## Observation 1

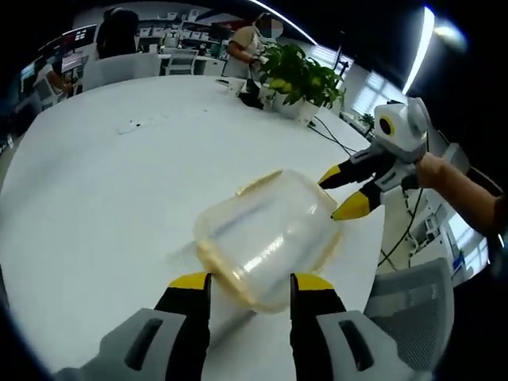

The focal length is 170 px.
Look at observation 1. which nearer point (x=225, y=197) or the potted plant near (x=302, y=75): Point (x=225, y=197).
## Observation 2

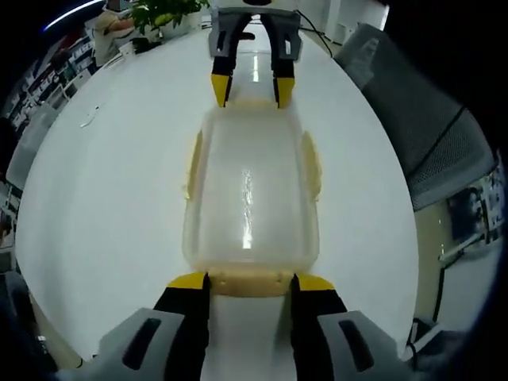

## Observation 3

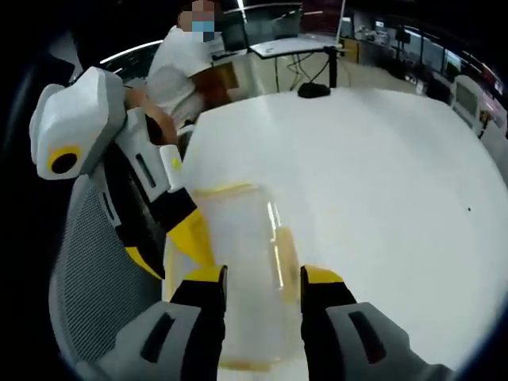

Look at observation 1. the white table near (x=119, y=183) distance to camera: 199 millimeters.
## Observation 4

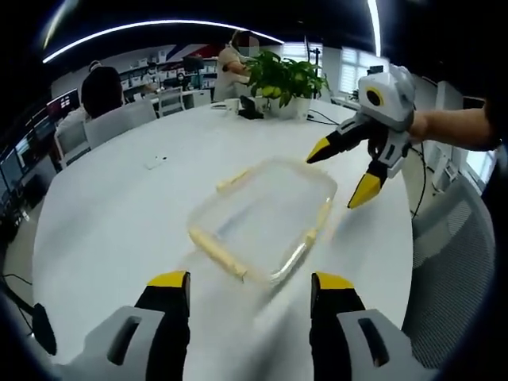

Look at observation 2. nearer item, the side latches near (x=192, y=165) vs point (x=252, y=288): Point (x=252, y=288).
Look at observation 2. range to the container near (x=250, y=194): 147 millimeters.
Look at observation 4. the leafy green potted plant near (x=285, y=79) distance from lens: 570 millimeters.
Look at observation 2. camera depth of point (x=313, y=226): 137 millimeters.
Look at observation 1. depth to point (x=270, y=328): 148 millimeters.
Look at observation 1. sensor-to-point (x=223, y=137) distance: 368 millimeters.
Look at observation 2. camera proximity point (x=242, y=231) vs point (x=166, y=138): Point (x=242, y=231).
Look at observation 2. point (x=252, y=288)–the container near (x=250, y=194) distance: 77 millimeters.
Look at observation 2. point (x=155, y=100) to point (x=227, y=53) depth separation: 83 millimeters.
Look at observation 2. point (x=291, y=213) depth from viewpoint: 141 millimeters.
